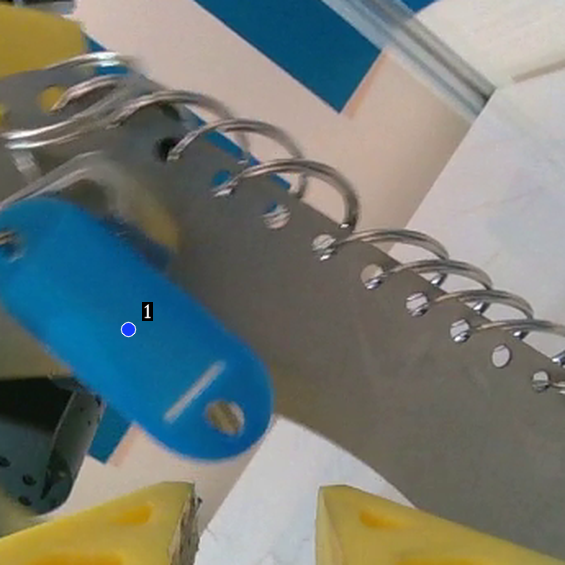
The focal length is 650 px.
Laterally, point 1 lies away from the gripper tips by 2 cm left.
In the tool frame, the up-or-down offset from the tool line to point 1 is 3 cm up.
